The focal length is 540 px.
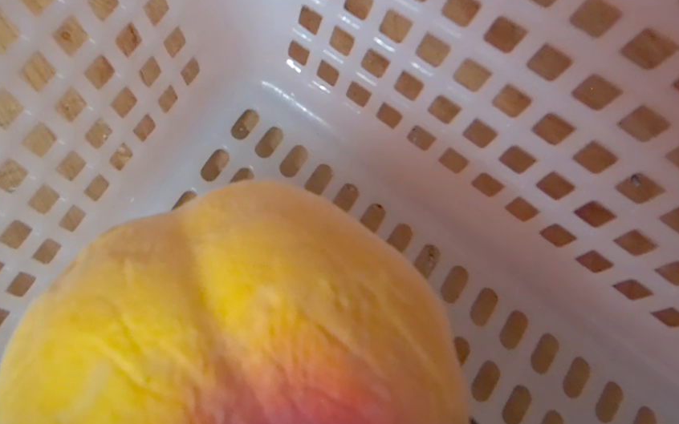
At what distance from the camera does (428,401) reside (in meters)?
0.080

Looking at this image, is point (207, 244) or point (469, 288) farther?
point (469, 288)

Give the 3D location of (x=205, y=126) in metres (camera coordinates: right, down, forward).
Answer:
(-0.042, -0.025, 0.163)

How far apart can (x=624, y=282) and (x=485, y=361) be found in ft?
0.133

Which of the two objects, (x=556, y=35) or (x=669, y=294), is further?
(x=669, y=294)

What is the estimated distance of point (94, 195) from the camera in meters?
0.142

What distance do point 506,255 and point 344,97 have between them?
6.4cm

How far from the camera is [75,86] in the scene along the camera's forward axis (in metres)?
0.114

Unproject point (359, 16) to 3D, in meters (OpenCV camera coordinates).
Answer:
(0.004, -0.047, 0.138)

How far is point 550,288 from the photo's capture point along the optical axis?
17.3 centimetres

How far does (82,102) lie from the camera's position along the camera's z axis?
4.72 inches

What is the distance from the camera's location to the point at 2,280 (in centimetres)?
12.6

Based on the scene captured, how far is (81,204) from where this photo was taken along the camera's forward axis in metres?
0.137

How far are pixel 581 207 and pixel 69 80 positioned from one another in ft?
0.414

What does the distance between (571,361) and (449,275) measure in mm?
38

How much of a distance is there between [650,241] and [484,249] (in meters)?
0.041

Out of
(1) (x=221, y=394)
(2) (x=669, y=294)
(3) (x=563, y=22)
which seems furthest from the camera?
(2) (x=669, y=294)

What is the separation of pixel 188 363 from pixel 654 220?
11.4 centimetres

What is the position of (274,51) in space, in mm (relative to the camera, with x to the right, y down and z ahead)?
(-20, -46, 159)

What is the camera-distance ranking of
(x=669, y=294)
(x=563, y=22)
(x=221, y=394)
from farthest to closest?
(x=669, y=294)
(x=563, y=22)
(x=221, y=394)

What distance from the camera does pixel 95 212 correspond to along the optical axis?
144 millimetres

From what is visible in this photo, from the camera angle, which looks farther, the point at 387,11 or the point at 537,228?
the point at 537,228

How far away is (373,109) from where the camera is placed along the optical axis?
0.158 meters
